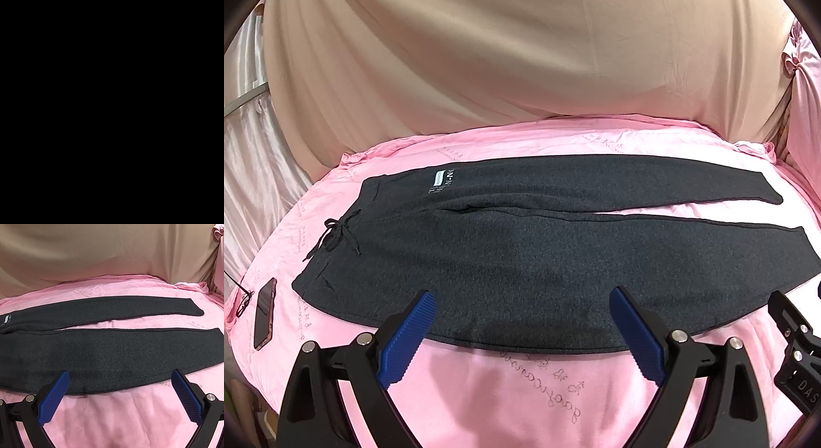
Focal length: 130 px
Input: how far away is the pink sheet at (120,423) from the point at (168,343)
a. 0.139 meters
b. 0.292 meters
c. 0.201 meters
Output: c. 0.201 meters
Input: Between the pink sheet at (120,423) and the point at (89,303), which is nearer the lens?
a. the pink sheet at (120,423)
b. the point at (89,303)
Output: a. the pink sheet at (120,423)
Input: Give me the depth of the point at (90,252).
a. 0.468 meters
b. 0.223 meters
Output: a. 0.468 meters
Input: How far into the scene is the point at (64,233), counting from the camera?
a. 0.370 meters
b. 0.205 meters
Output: a. 0.370 meters
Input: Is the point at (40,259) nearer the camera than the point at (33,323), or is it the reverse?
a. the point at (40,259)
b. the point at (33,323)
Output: b. the point at (33,323)
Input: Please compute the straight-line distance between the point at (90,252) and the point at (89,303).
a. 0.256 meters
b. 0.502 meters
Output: a. 0.256 meters
